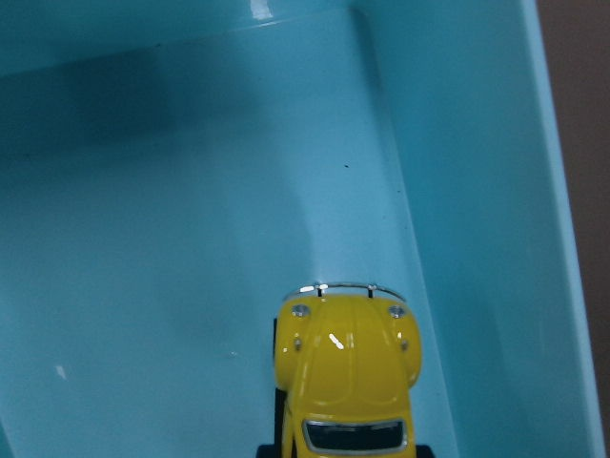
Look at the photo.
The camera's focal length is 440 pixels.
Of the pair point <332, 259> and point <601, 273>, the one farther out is point <601, 273>.
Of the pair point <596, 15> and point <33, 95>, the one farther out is point <596, 15>.
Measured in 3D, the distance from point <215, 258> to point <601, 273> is 0.233 m.
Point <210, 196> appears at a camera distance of 0.217 m.
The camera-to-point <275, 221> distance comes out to 0.225 m.
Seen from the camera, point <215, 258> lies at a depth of 0.221 m.
